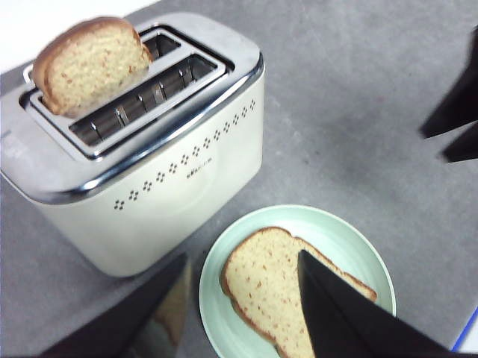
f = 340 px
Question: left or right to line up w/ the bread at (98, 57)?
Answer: left

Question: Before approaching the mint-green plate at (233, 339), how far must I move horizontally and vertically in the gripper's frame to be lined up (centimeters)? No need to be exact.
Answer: 1 centimeter left, then 21 centimeters down

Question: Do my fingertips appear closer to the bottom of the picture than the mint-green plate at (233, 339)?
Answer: no

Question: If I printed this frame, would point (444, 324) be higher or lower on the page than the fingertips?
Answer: lower

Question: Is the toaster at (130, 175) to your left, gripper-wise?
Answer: yes

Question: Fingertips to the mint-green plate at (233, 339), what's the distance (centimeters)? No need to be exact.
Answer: 27 centimeters

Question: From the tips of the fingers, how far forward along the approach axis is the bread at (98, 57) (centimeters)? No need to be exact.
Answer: 22 centimeters

